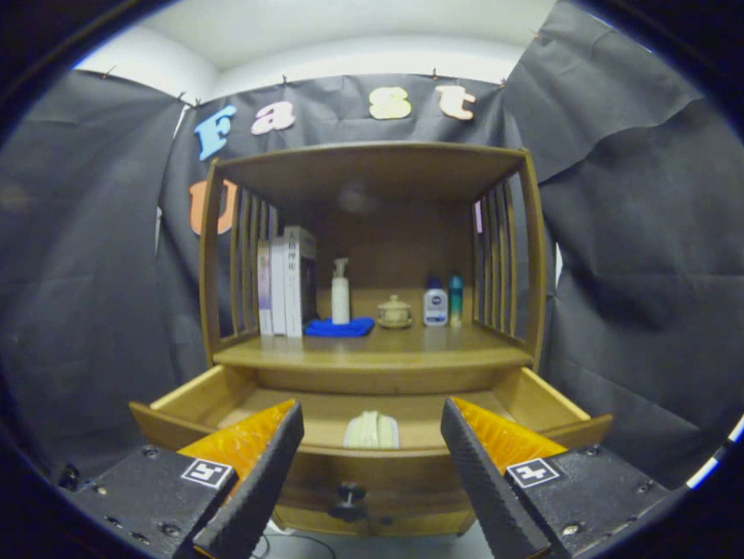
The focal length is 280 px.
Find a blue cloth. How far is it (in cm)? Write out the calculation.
Location: (321, 327)
Edges: (306, 327), (373, 327)
Span in the image = 373 − 306 = 67 px
True span ≈ 15.3 cm
Distance from the camera = focal length × true span ÷ span in the image = 280 × 15.3 ÷ 67 = 63.9 cm
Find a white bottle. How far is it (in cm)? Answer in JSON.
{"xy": [340, 284], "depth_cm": 70.9}
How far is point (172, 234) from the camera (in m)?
1.008
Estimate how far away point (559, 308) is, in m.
0.907
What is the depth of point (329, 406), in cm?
46.7
